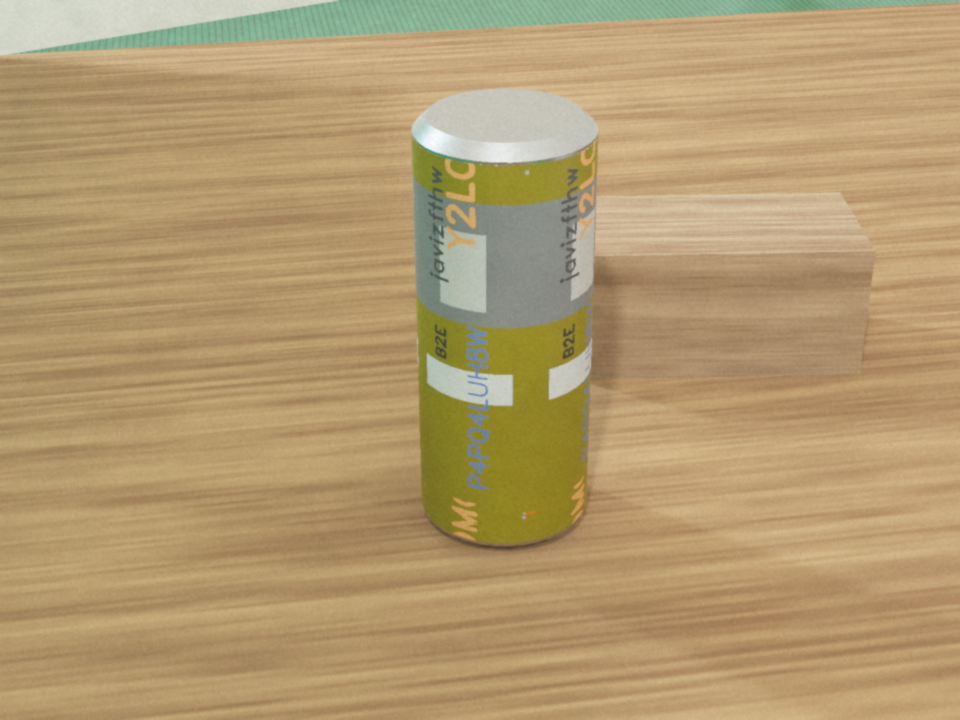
| the block at <729, 286> to the can at <504, 312> straight line | 148 mm |
| camera-to-pixel <268, 30> distance | 3026 mm |
| closest between the can at <504, 312> and pixel <745, 372> | the can at <504, 312> |
| deeper of pixel <545, 641> and pixel <897, 478> | pixel <897, 478> |
| the block at <729, 286> range from camera | 560 mm |
| distance camera to pixel <559, 159> | 421 mm |
